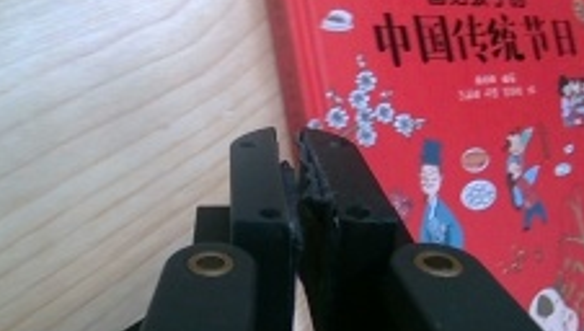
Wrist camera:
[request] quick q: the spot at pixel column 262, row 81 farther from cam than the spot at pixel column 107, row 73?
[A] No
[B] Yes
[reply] B
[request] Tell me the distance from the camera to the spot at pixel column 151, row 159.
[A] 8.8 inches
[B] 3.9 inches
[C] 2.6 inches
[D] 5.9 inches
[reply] D
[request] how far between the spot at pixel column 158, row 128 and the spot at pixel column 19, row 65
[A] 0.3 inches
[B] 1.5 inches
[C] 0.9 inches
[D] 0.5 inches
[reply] B
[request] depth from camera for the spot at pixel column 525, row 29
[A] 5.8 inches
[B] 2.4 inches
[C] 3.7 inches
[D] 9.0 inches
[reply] D
